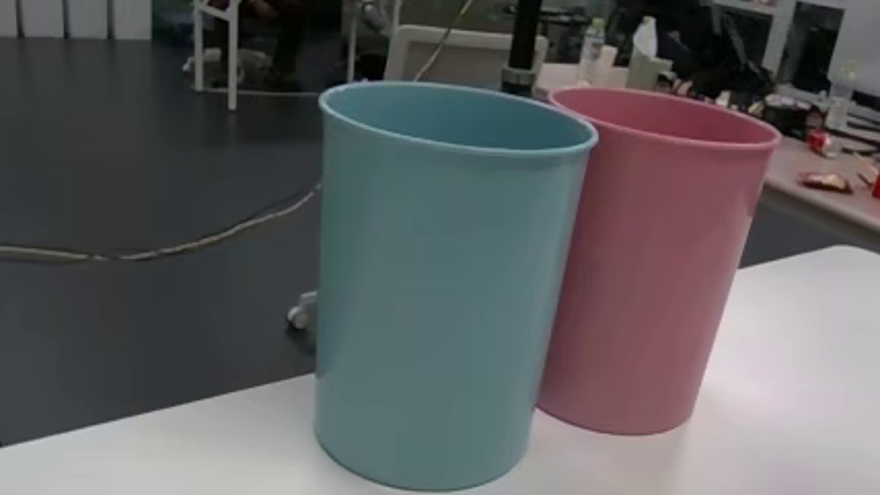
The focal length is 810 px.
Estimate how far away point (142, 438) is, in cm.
51.8
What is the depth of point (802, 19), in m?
7.316
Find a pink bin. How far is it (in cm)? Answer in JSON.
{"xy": [663, 222], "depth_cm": 51.7}
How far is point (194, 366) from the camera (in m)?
2.265
